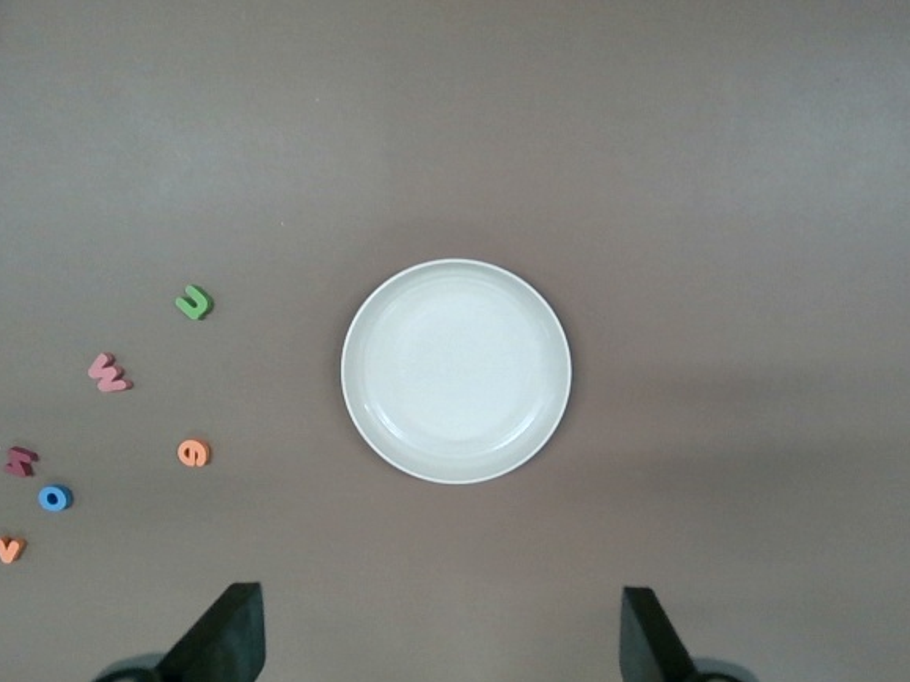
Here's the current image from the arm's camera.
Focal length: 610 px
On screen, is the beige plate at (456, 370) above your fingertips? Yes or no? yes
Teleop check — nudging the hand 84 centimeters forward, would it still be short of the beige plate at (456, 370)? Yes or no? no
